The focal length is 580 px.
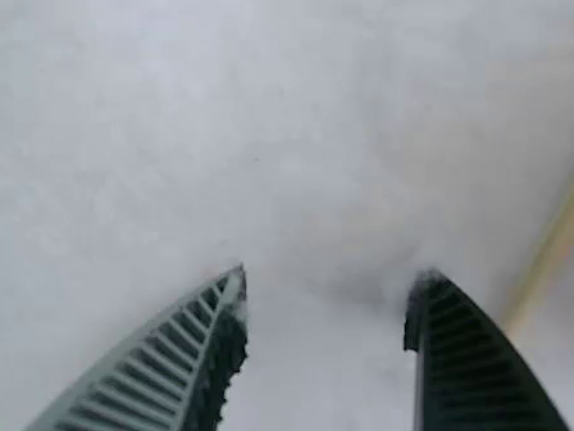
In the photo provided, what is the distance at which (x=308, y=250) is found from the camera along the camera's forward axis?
0.426 ft

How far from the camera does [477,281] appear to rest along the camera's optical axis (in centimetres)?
13.0

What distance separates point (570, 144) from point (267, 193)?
0.208ft

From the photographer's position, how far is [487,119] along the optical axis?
121 millimetres

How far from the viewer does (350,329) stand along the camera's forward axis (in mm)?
134

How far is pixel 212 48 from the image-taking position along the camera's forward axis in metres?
0.119

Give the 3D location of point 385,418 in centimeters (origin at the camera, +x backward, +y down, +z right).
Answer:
(-13.9, 4.7, 2.3)

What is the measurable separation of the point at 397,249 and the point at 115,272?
6.4cm

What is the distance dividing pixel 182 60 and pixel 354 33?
3.6 cm

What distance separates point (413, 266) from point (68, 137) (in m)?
0.081

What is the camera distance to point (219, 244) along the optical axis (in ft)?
0.429

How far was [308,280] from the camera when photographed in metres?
0.132

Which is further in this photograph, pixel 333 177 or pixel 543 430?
pixel 333 177

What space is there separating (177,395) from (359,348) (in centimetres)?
5.0

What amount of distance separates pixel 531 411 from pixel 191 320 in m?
0.060

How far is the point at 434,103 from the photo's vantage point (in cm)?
12.0

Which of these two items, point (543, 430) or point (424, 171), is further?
point (424, 171)

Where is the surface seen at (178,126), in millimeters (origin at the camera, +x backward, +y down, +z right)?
(-124, -19, -23)

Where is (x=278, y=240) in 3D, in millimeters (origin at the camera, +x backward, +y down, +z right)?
(-130, 6, -2)

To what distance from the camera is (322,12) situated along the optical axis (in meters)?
0.116
